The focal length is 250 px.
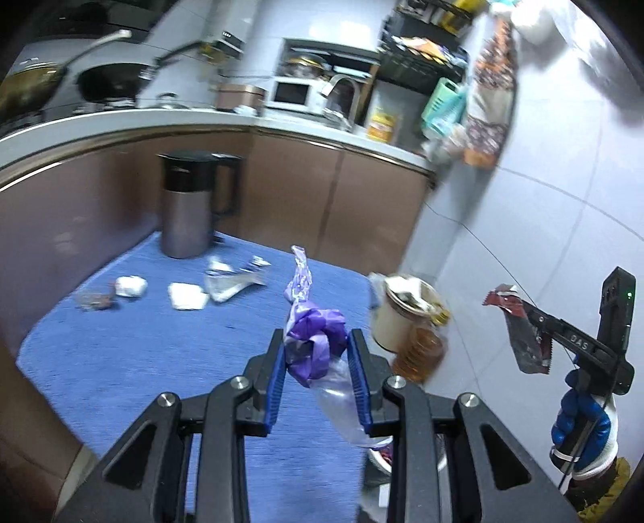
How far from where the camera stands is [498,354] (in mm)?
536

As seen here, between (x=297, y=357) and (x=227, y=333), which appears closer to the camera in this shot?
(x=297, y=357)

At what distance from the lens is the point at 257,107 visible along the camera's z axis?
126.2cm

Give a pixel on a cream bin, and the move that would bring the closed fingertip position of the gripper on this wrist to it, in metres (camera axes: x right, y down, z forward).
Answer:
(405, 311), offset (0.337, 0.125, 0.784)

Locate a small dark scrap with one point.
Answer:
(95,299)

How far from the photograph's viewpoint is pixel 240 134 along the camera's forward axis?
3.064ft

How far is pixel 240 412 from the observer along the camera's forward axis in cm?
6.5

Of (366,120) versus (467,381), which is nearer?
(467,381)

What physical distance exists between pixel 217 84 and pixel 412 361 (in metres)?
2.02

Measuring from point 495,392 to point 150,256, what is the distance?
968mm

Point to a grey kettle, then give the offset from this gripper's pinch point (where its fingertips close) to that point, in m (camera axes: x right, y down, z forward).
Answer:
(189, 205), offset (-0.282, -0.177, 0.345)

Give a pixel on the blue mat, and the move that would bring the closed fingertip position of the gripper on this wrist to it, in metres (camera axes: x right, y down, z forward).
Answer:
[141, 361], offset (-0.266, 0.102, 0.151)

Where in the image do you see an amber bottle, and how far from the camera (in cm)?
(421, 353), 82.0 cm

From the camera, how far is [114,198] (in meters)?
0.40

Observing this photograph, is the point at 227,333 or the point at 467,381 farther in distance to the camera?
the point at 467,381

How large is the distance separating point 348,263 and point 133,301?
1101mm

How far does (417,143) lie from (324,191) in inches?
31.61

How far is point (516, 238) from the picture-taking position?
0.57 meters

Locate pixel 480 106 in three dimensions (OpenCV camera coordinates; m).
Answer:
(0.597, -0.603, 0.611)

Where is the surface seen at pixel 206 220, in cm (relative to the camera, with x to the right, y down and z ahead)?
(-26.1, -11.7, 52.5)

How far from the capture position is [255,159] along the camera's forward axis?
112.7 cm

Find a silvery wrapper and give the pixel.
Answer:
(232, 281)

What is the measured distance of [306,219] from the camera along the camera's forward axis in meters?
1.25
